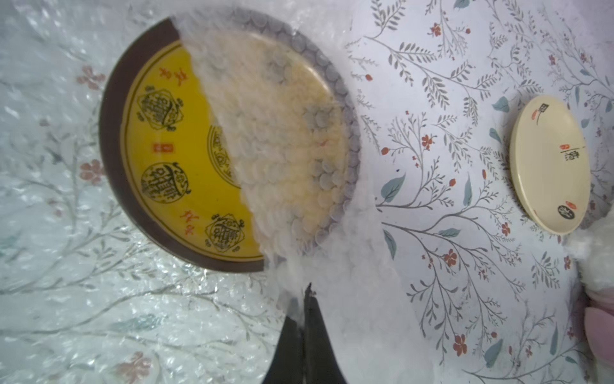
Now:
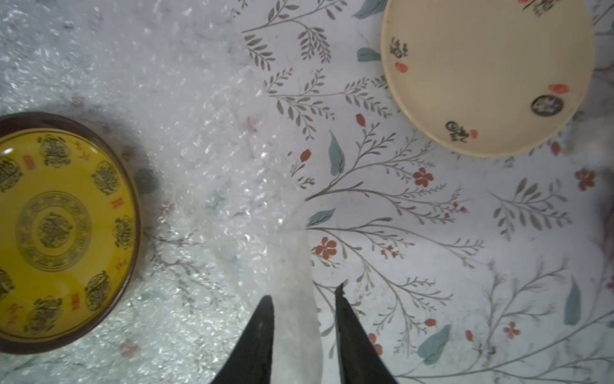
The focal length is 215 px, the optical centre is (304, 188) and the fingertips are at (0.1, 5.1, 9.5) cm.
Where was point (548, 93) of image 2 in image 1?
[565, 205]
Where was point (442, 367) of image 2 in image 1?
[494, 371]
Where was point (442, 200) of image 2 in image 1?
[512, 249]
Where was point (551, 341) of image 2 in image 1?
[543, 363]
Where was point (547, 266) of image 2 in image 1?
[547, 312]
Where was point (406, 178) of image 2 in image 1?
[498, 226]
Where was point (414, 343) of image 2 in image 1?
[483, 349]
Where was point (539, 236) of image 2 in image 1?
[547, 291]
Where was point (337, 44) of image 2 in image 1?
[481, 117]
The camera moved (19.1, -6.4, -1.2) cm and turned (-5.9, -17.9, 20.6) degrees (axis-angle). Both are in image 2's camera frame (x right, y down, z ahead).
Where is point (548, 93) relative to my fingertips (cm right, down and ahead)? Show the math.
Same point in image 1: (565, 205)
Lens distortion: small
With the camera's turn undone = (565, 205) rotated by (5.9, 17.9, -20.6) degrees = (834, 5)
Parallax in x = 834 - 548 = 286 px
Pixels from centre = 834 - 304 = 530 px
Depth = (focal length * move right - pixels from centre * move ahead) / parallax = (215 * 19.1 - 530 * (-1.2)) / 286 = (4106.5 - (-636)) / 286 = 4742.5 / 286 = 16.6 cm
Right of the camera ≈ 19.0 cm
Down from the camera ≈ -6.8 cm
Offset = (right, down, depth) - fingertips = (19.0, -6.8, 16.6) - (0.1, 5.1, 9.5) = (18.9, -11.9, 7.1) cm
Between the fingers? no
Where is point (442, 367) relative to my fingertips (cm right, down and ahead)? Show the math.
Same point in image 1: (494, 371)
Lens distortion: small
With the camera's turn undone = (494, 371) rotated by (5.9, 17.9, -20.6) degrees = (725, 294)
Parallax in x = 725 - 442 = 283 px
Pixels from centre = 725 - 304 = 421 px
Depth = (focal length * move right - pixels from centre * move ahead) / parallax = (215 * 19.1 - 421 * (-1.2)) / 283 = (4106.5 - (-505.2)) / 283 = 4611.7 / 283 = 16.3 cm
Right of the camera ≈ 10.5 cm
Down from the camera ≈ 12.7 cm
Offset = (right, down, depth) - fingertips = (10.5, 12.7, 16.3) - (0.1, 5.1, 9.5) = (10.4, 7.6, 6.8) cm
Between the fingers? no
